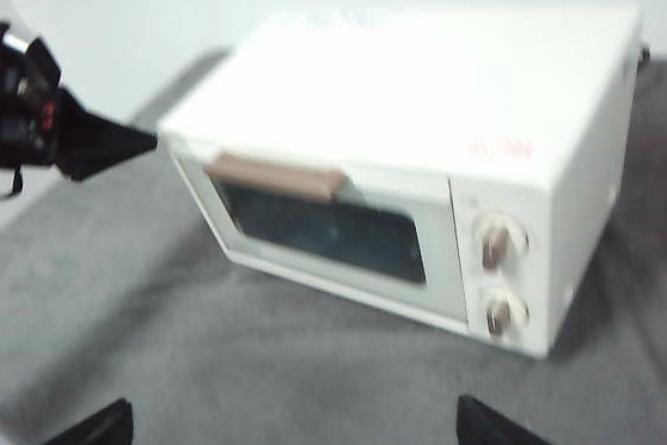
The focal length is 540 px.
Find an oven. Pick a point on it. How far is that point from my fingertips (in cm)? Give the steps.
Where the fingertips would meet: at (298, 415), depth ≈ 12.3 cm
Oven: at (440, 120), depth ≈ 39.0 cm
Forward = object depth − fingertip depth = 39.0 − 12.3 = 26.7 cm
Right of the fingertips ≈ 10.4 cm
Down from the fingertips ≈ -14.9 cm
Distance = √(forward² + right² + down²) = √(26.7² + 10.4² + (-14.9)²) = 32.3 cm
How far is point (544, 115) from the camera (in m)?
0.358
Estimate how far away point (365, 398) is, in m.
0.491
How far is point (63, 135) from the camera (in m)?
0.474
